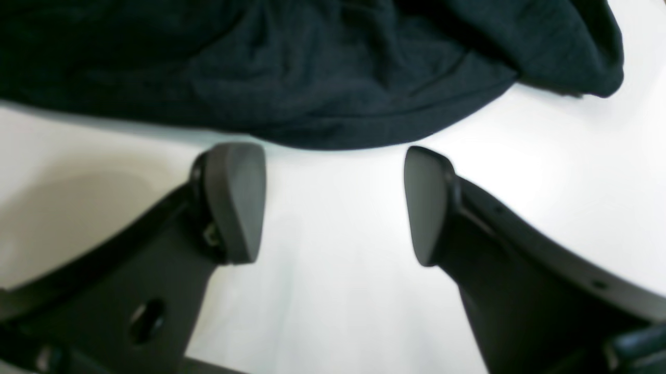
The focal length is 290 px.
**Find the real distance, not the image one, between the spot at pixel (552, 74) and the t-shirt at (312, 68). (in inches) No need to be exact. Write numbers in words.**
seven inches

**Distance from the spot at pixel (369, 93) to the spot at pixel (558, 237)? (in inches) No need to be exact. Write numbers in words.**
seven inches

**Compare the depth of the t-shirt at (312, 68) and the spot at pixel (552, 74); which is closer to the camera?**
the t-shirt at (312, 68)

**In this image, which is closer: the spot at pixel (124, 121) or the spot at pixel (383, 43)?**
the spot at pixel (124, 121)

**I'm checking: the spot at pixel (369, 93) further than 8.8 inches from the camera? True or false?**
false

**Does the camera see the spot at pixel (461, 197) at a greater distance than the spot at pixel (280, 183)? True or false?**
false

**Give me the depth of the spot at pixel (558, 237). (in inches) No need to be exact. Write numbers in words.**
eight inches

**Roughly how far is the spot at pixel (383, 43) from the spot at pixel (280, 183) in the actual scene? (in inches) No need to be exact. Write numbers in words.**
four inches

